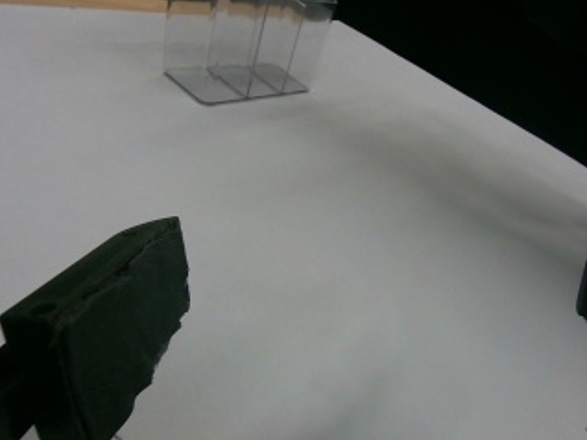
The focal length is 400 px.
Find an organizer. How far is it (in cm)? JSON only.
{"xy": [239, 45], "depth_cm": 30.2}
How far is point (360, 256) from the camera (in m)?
0.24
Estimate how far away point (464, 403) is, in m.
0.19
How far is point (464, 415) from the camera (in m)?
0.19
